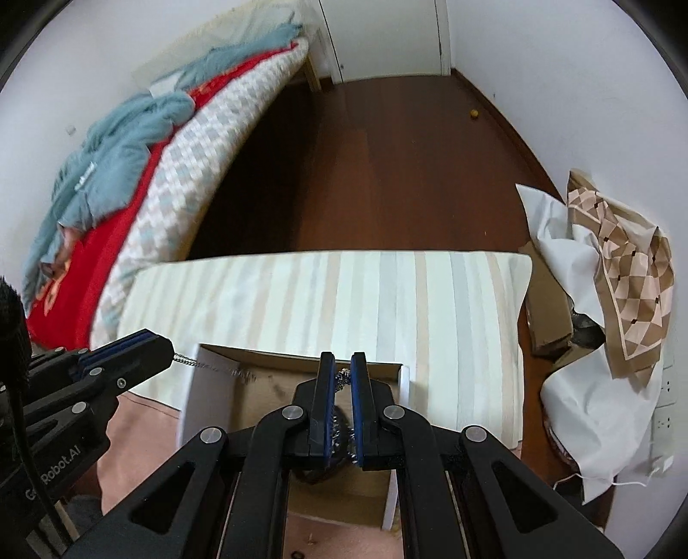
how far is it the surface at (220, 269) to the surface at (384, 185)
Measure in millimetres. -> 794 mm.
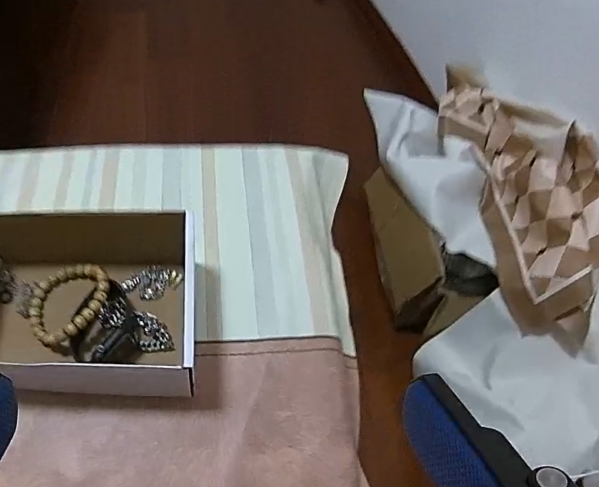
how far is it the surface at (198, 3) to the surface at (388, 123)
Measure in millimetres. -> 906 mm.
